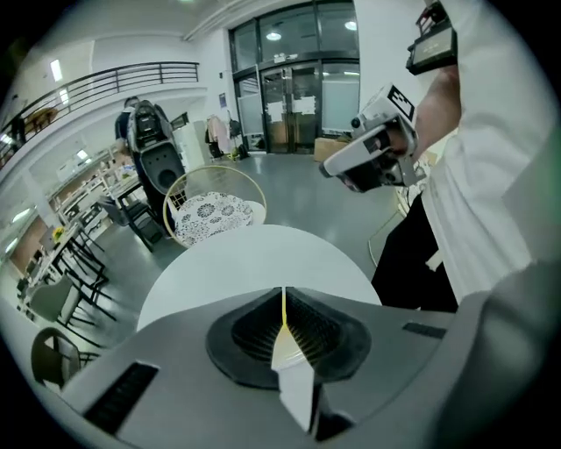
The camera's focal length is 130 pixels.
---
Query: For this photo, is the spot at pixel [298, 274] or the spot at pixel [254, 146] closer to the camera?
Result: The spot at pixel [298, 274]
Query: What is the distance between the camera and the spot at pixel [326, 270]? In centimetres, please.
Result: 25.4 centimetres
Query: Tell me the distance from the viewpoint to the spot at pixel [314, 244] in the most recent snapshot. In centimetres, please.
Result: 30.8 centimetres
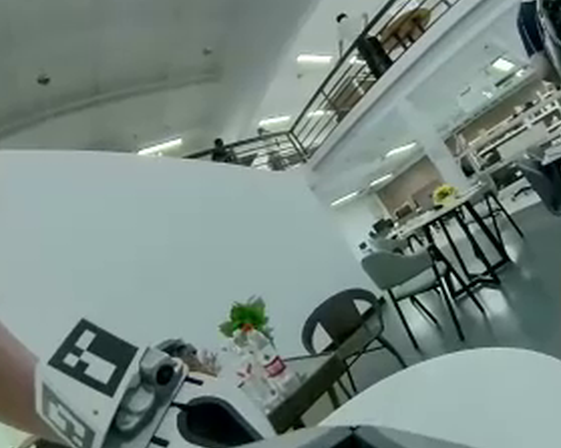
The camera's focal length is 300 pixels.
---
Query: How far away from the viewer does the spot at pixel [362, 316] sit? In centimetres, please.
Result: 190.2 centimetres
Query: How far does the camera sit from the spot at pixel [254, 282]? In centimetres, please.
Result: 277.6 centimetres
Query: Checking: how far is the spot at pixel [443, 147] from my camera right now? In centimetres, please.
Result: 406.4 centimetres
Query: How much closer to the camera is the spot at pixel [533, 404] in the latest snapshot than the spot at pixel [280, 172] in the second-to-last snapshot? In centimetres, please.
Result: 237.0 centimetres
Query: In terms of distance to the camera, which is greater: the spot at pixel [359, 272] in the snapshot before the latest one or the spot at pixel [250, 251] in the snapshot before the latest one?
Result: The spot at pixel [250, 251] in the snapshot before the latest one
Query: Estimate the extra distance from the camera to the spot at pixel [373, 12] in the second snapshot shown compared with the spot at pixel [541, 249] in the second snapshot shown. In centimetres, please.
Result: 265.9 centimetres
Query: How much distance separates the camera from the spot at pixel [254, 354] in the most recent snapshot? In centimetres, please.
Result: 92.4 centimetres
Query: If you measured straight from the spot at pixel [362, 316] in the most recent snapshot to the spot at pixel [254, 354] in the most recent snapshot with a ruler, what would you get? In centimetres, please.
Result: 118.1 centimetres
